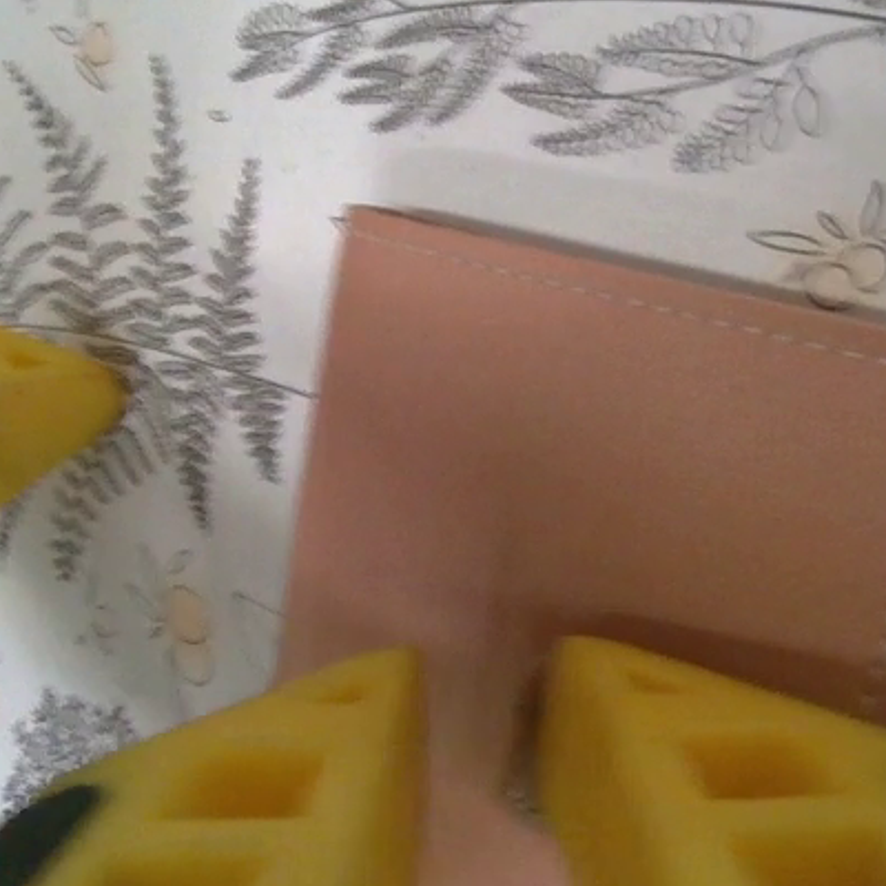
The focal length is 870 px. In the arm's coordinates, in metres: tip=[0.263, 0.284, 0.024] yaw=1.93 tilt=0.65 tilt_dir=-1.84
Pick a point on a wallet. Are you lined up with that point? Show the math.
Wallet: pixel (570, 439)
Going straight down, the gripper lands at: (540, 664)
Gap right in the image ~ 0.004 m
Gap up in the image ~ 0.026 m
Image right, in the arm's axes = (cos(yaw), sin(yaw)) = (cos(1.93), sin(1.93)) = (-0.352, 0.936)
Image up, in the arm's axes = (-sin(yaw), cos(yaw)) = (-0.936, -0.352)
Move = gap right * image right + gap up * image up = 0.004 * (-0.352, 0.936) + 0.026 * (-0.936, -0.352) = (-0.026, -0.005) m
Goal = tip + move = (0.263, 0.284) + (-0.026, -0.005) = (0.237, 0.279) m
Distance to move = sqrt((-0.026)**2 + (-0.005)**2) = 0.026 m
Lined up (within 0.02 m)? 0.026 >= 0.02, so no
